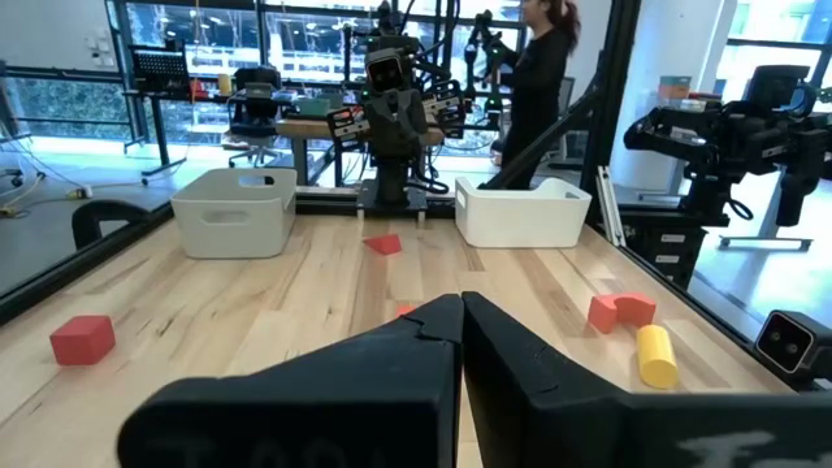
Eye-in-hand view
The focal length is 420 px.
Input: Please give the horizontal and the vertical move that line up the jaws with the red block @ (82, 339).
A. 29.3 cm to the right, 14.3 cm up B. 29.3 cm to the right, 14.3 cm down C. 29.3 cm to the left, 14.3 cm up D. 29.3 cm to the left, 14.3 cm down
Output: D
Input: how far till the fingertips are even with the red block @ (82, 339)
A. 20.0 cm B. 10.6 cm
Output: A
